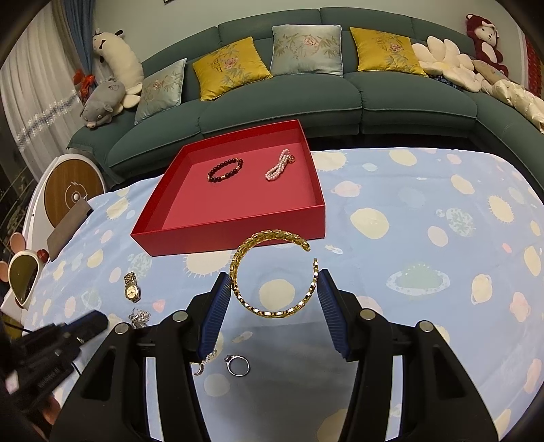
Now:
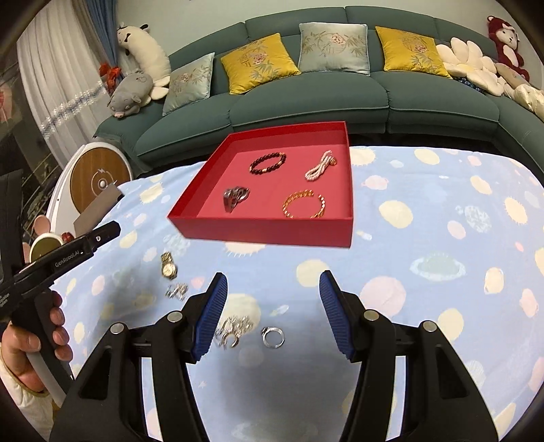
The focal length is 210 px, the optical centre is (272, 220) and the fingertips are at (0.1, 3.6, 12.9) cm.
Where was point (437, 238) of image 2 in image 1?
[416, 247]
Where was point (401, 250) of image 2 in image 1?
[376, 264]
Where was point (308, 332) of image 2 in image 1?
[275, 359]
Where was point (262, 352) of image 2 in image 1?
[228, 381]
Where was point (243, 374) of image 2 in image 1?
[211, 402]
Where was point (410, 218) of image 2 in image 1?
[385, 226]
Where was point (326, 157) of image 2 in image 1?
[284, 156]
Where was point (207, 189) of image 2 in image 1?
[168, 201]
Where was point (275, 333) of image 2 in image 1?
[240, 361]
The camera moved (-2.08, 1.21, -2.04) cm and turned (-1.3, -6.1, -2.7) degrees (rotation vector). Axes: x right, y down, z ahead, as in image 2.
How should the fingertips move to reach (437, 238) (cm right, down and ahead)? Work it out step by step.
In image 1: (416, 247)
Lens distortion: too large to triangulate
Estimated depth ≈ 19.3 cm
Right of the camera ≈ 19.7 cm
Down from the camera ≈ 2.2 cm
Offset = (right, down, depth) − fingertips = (19.7, 2.2, 19.3) − (0.1, 3.6, 12.9) = (19.6, -1.4, 6.4) cm
Between the fingers? no
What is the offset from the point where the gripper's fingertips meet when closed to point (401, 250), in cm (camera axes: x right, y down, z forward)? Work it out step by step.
In image 1: (376, 264)
Lens distortion: significant, but it mostly cancels in the depth
Corrected for the turn = (376, 264) rotated by (1.3, 6.1, 2.7) degrees = (403, 267)
Parallax in y = 267 − 250 = 17 px
Pixels from centre = 267 − 220 = 47 px
Depth = (focal length × move down − pixels from centre × move ahead) / parallax = (210 × 1.21 − 47 × (-2.04)) / 17 = (254.1 − (-95.88)) / 17 = 349.98 / 17 = 20.6 cm
Right of the camera ≈ 14.8 cm
Down from the camera ≈ 3.5 cm
Offset = (right, down, depth) − fingertips = (14.8, 3.5, 20.6) − (0.1, 3.6, 12.9) = (14.7, -0.1, 7.7) cm
Between the fingers? no
